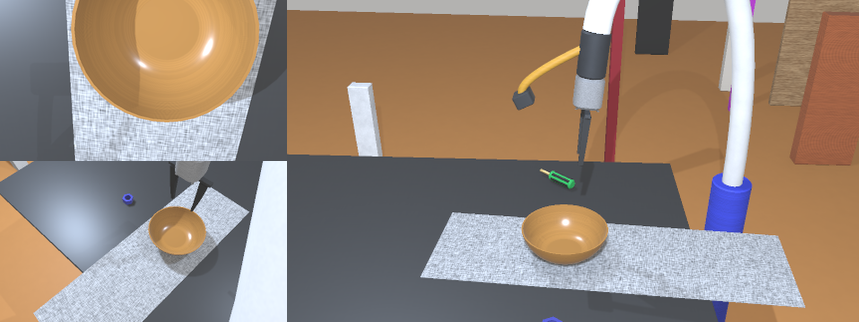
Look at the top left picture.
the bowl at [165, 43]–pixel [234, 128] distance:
13.5 cm.
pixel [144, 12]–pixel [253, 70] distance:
13.4 cm.
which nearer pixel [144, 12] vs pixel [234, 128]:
Pixel [144, 12].
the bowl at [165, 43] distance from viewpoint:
29.9 cm.
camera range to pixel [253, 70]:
30.1 cm.
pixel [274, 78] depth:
30.3 cm.
